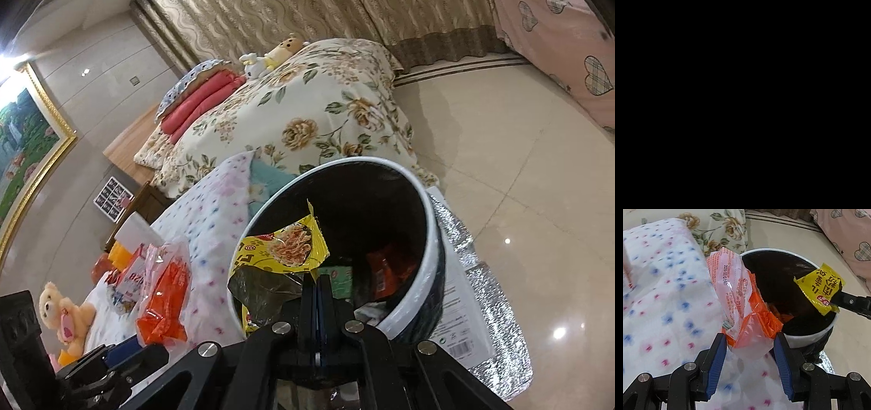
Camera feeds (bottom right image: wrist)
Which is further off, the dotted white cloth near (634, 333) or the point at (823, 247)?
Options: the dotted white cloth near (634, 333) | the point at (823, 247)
the point at (823, 247)
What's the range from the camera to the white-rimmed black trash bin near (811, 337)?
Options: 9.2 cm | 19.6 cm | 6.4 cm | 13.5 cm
19.6 cm
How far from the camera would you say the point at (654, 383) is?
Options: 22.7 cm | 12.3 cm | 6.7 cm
6.7 cm
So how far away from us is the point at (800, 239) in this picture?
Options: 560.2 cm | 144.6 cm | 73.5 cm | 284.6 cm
144.6 cm
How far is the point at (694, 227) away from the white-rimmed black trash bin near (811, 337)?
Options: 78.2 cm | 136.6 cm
78.2 cm
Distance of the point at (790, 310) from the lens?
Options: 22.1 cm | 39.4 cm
39.4 cm
